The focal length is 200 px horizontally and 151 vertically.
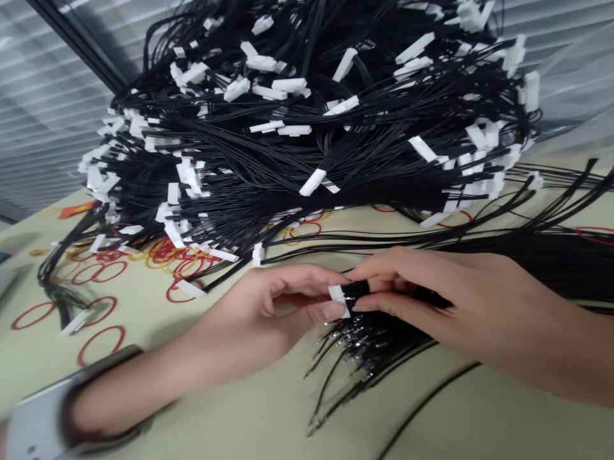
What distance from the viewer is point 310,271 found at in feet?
0.45

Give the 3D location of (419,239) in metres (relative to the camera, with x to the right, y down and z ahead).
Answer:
(0.109, 0.012, 0.193)

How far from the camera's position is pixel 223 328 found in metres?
0.11

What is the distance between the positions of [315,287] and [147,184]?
29.3cm

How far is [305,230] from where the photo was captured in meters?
0.24

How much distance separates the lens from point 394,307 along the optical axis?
0.377 feet

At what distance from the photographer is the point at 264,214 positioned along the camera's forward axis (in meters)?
0.22

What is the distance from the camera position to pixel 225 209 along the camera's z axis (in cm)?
20.4

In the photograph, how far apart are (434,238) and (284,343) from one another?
0.566 ft

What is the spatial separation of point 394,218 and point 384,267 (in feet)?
0.48

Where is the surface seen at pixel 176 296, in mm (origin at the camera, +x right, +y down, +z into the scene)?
(-128, 87, 201)

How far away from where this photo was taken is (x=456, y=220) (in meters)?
0.20

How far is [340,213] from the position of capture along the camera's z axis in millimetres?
250

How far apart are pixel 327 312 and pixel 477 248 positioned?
13.8cm

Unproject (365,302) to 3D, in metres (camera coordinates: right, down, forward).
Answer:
(0.037, 0.059, 0.125)

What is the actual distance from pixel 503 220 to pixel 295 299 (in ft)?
0.72

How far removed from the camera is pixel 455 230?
193 mm
